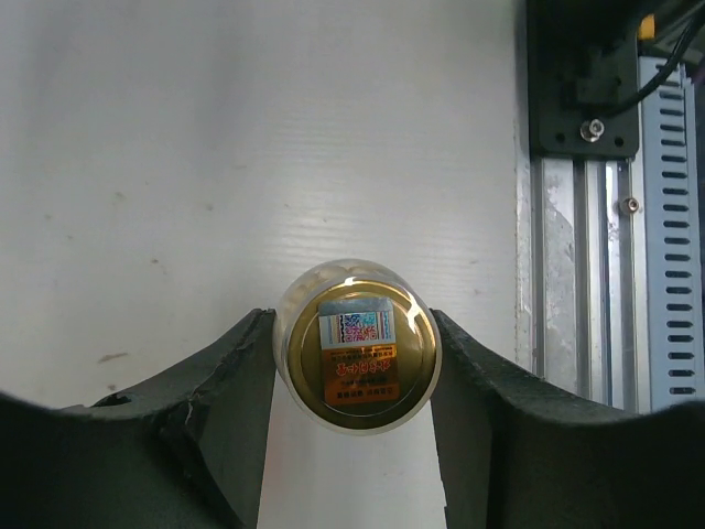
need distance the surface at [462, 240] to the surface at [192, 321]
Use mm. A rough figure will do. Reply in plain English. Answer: Straight-line distance, the surface at [462, 240] to the surface at [192, 321]: 164 mm.
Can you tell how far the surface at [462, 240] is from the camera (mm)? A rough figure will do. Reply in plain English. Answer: The distance between the lens and the surface at [462, 240] is 262 mm.
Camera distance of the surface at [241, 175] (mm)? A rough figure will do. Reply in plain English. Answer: The surface at [241, 175] sits 251 mm from the camera.
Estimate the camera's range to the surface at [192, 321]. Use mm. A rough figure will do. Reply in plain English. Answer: The surface at [192, 321] has a depth from the camera of 241 mm.
